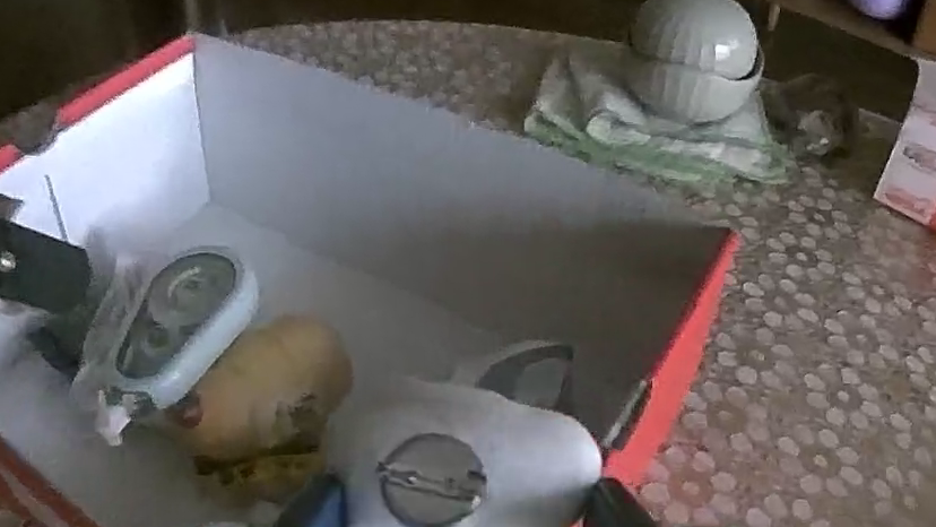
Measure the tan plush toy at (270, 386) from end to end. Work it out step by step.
True size ≈ 6.8 cm
Edges: (183, 404), (352, 371)
Size in the image = √((352 − 183)² + (404 − 371)²) = 172 px
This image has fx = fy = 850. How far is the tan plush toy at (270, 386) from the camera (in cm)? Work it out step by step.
Depth = focal length × true size ÷ size in the image = 850 × 6.8 ÷ 172 = 33.6 cm
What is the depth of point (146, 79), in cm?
36.8
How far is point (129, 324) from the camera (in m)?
0.315
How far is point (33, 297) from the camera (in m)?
0.166
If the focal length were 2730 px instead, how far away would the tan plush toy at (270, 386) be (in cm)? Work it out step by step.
Depth = focal length × true size ÷ size in the image = 2730 × 6.8 ÷ 172 = 107.9 cm
